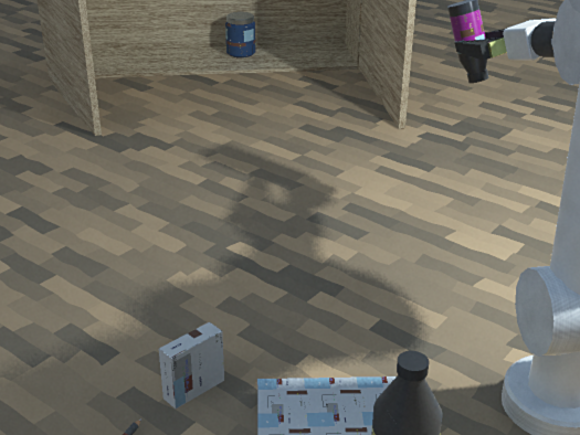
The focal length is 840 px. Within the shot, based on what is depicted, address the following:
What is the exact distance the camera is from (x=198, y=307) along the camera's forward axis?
48.26 inches

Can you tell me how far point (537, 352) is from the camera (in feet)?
3.15

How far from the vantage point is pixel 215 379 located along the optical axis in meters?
1.07

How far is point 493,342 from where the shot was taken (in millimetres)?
1161

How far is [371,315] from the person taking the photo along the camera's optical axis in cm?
121.3

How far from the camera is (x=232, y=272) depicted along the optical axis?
4.289 ft

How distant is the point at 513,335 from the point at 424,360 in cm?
42.1

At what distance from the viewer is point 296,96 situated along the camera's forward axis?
193.9 cm

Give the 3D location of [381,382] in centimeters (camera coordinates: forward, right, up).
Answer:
(105.2, 11.5, -20.7)

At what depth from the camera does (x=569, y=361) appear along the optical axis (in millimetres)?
965

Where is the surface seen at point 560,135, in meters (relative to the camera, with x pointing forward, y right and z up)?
(1.762, 0.562, 0.171)

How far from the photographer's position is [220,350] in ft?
3.47

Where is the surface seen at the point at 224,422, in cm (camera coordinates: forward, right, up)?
(102.1, -8.0, -25.0)
